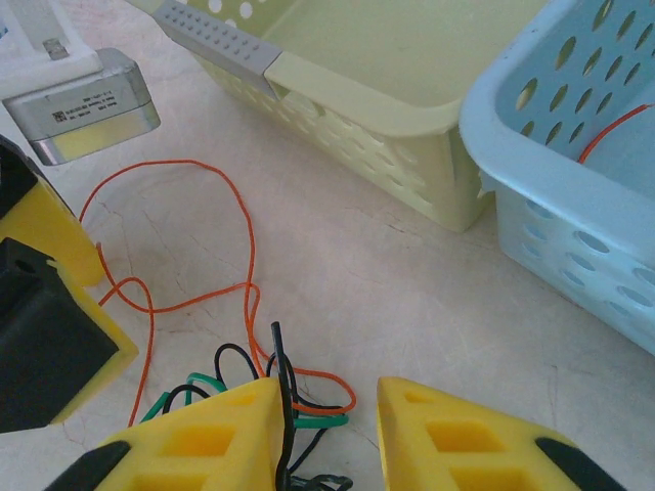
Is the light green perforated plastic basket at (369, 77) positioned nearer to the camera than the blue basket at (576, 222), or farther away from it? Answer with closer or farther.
farther
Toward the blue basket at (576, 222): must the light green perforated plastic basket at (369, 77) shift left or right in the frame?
right
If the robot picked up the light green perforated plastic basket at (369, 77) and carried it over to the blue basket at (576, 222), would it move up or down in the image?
down
